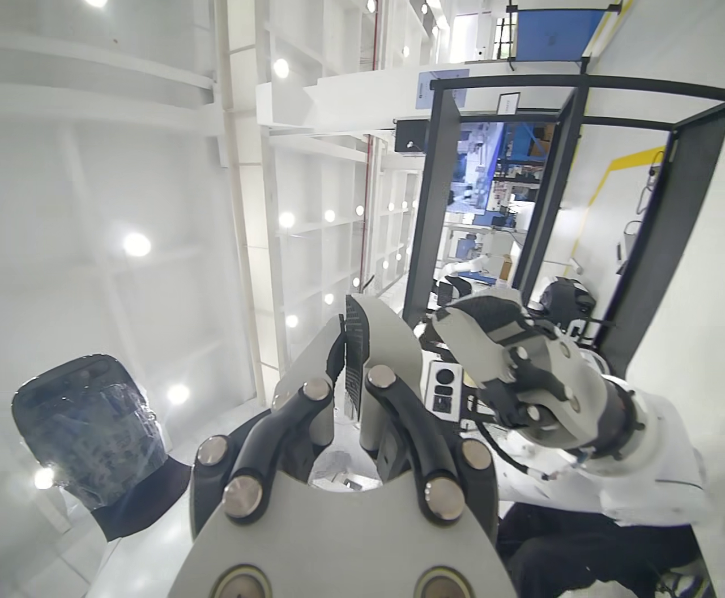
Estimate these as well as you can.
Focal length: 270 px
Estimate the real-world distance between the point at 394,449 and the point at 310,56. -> 173 inches.
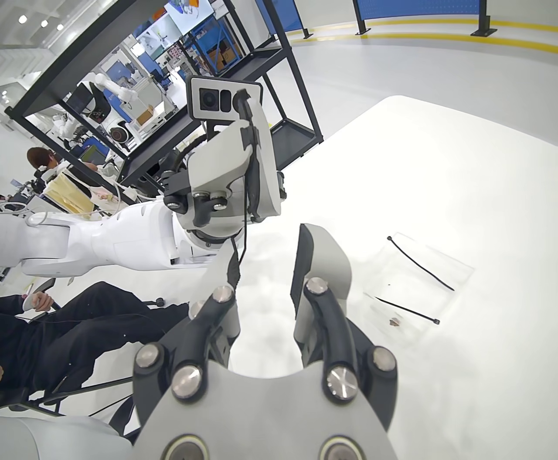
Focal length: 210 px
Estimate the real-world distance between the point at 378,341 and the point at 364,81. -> 85 inches.
